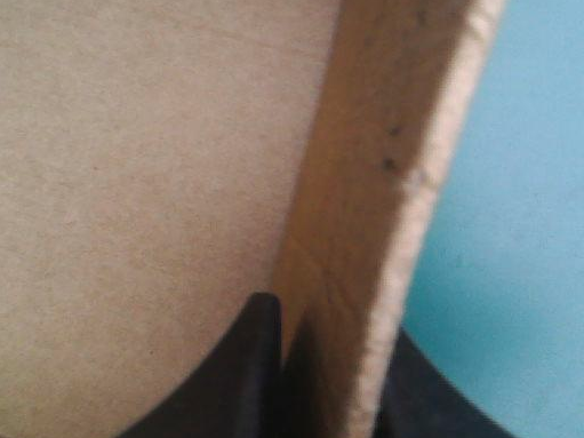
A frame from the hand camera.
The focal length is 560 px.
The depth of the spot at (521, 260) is 0.168 m.
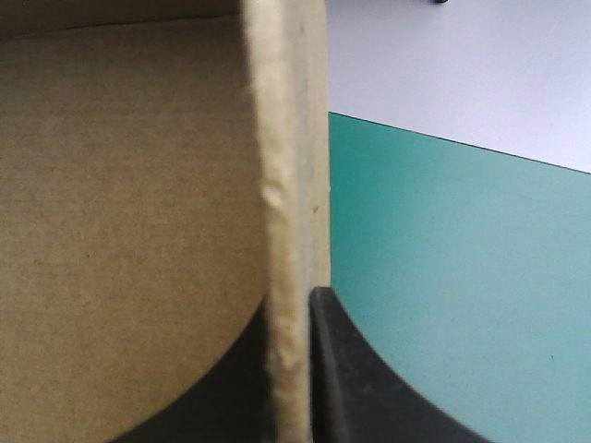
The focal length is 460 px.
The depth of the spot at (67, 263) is 0.213 m.
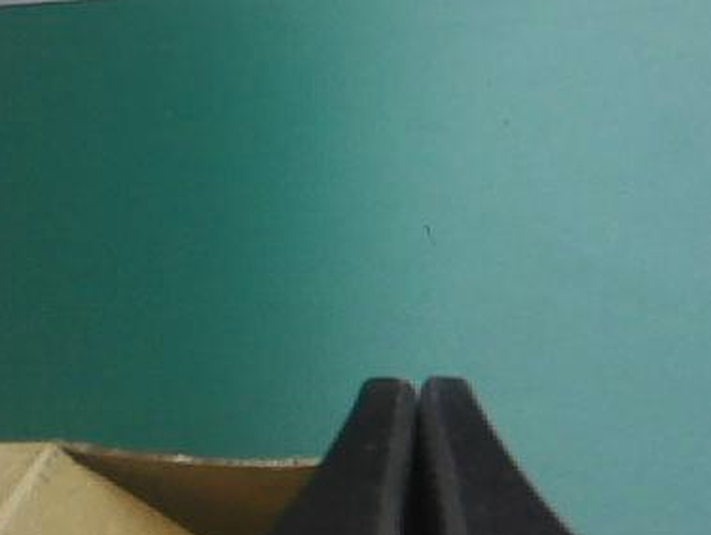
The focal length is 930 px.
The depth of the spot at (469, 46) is 0.607 m.
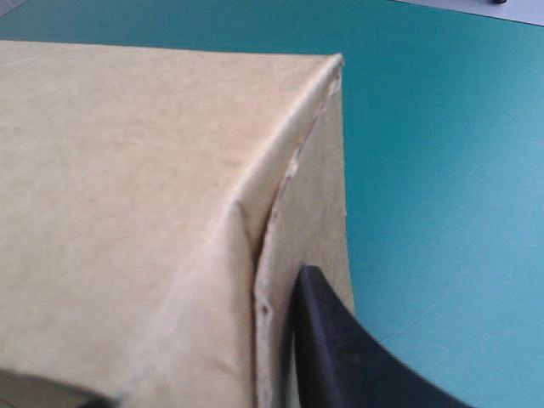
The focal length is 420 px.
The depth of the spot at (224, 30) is 0.501 m.
